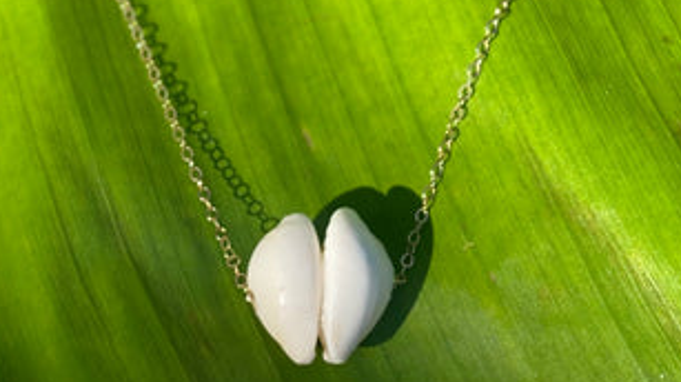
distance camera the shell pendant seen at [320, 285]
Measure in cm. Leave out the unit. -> 22.5
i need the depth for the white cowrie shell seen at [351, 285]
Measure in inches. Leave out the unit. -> 8.9
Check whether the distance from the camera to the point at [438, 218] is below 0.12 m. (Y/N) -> N.
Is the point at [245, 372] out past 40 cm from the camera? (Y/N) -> N.
